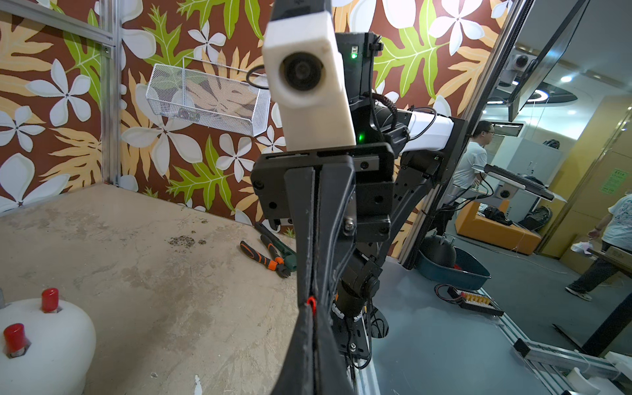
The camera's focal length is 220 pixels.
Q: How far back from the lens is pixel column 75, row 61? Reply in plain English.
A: From the viewpoint of this photo, pixel column 75, row 61 is 56 cm away.
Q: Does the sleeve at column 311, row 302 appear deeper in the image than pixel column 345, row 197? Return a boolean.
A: False
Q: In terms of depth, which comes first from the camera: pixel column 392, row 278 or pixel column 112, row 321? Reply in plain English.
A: Of pixel column 392, row 278 and pixel column 112, row 321, nearest the camera position is pixel column 112, row 321.
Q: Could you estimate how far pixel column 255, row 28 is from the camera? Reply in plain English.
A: The depth of pixel column 255, row 28 is 60 cm.
